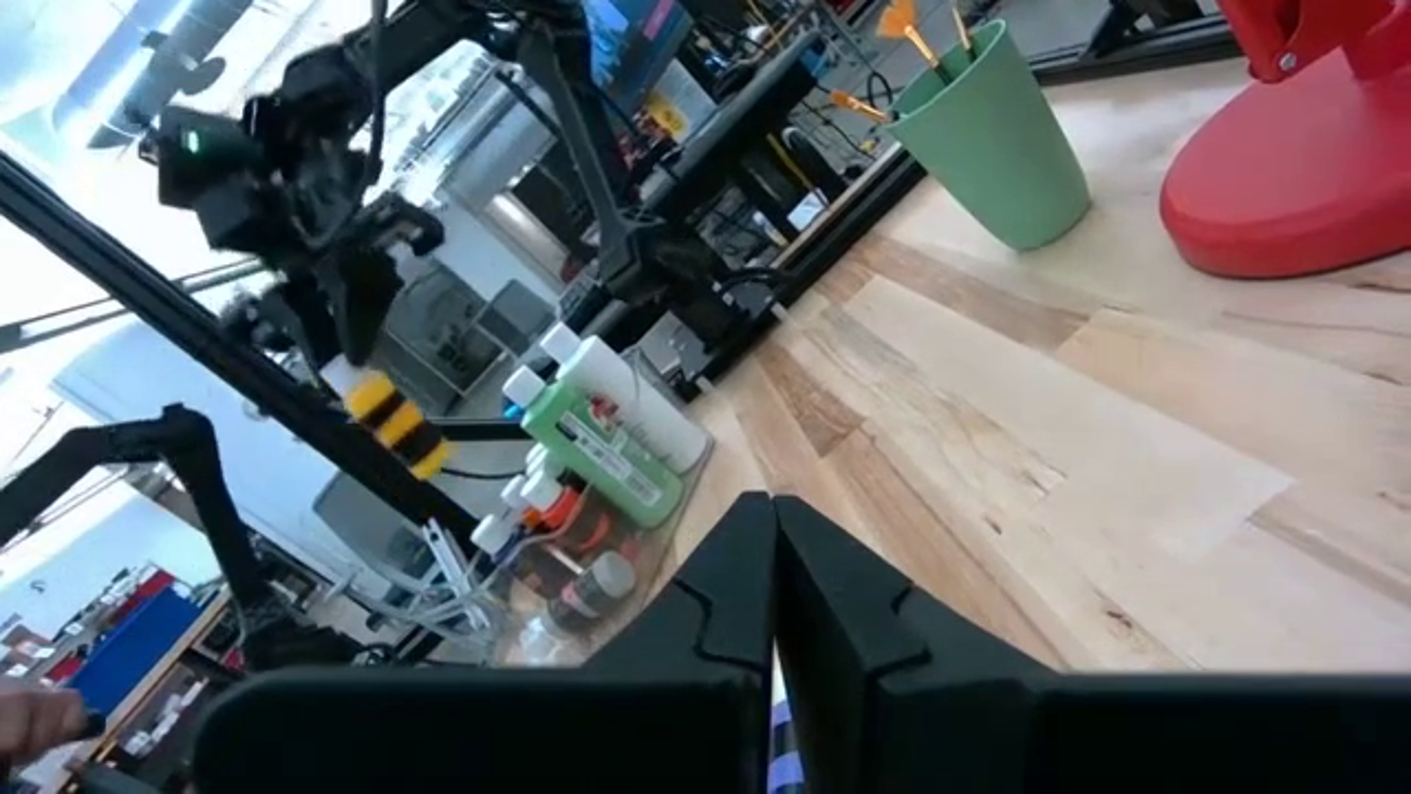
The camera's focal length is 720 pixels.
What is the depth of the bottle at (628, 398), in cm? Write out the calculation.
Physical size ≈ 17.0 cm
Edges: (546, 332), (699, 455)
Apparent size = √((699 − 546)² + (455 − 332)²) = 196 px
Distance from the camera = focal length × physical size ÷ apparent size = 720 × 17.0 ÷ 196 = 62.4 cm
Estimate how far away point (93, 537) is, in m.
3.41
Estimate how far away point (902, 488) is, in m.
0.39
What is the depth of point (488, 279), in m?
4.76
